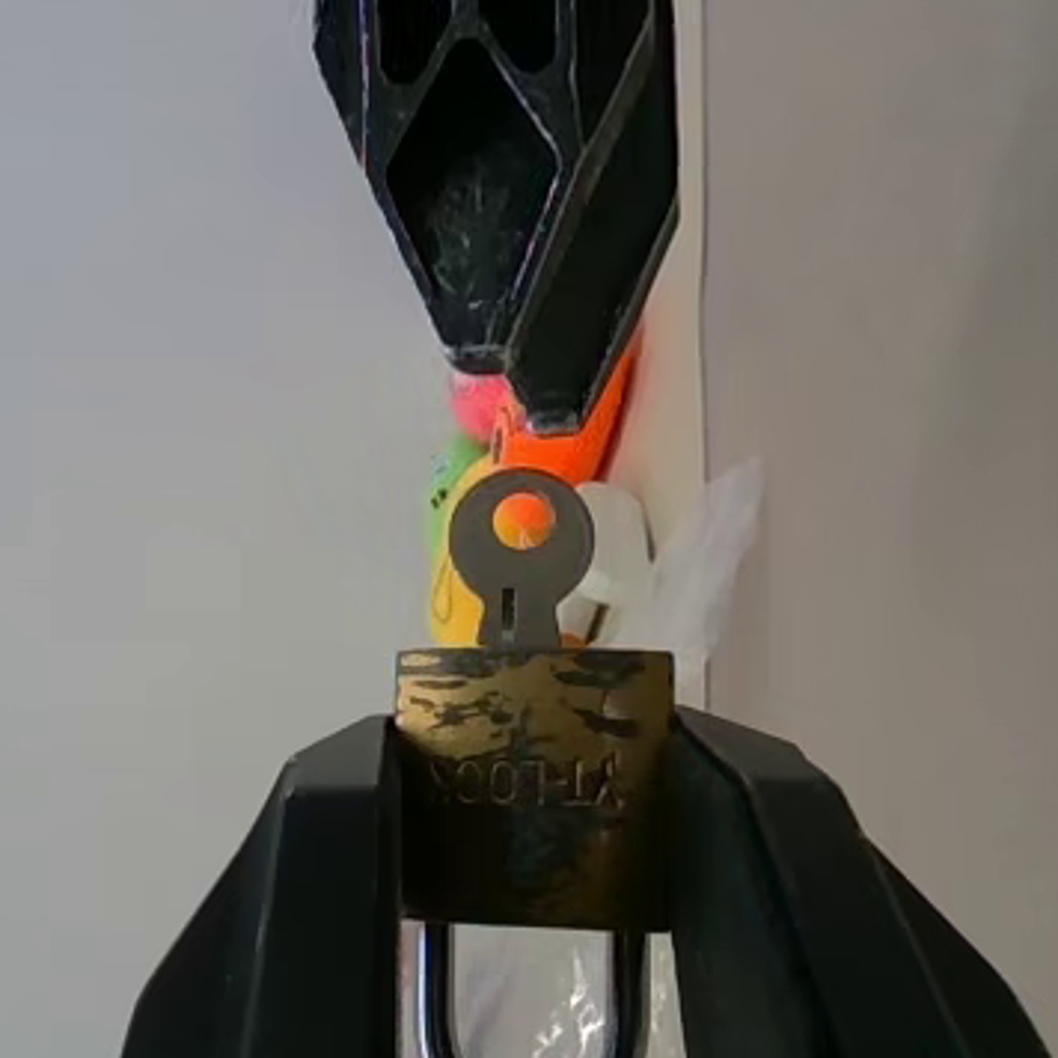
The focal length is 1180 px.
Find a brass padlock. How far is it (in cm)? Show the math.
Position in the image: (533, 735)
Endpoints: (527, 922), (543, 474)
Apparent span = √((543 - 527)² + (922 - 474)²) = 448 px
True span ≈ 3.7 cm
Distance from the camera = focal length × true span / apparent span = 1180 × 3.7 / 448 = 9.7 cm
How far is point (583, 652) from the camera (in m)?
0.094
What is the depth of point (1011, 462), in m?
0.214
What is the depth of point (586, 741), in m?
0.093
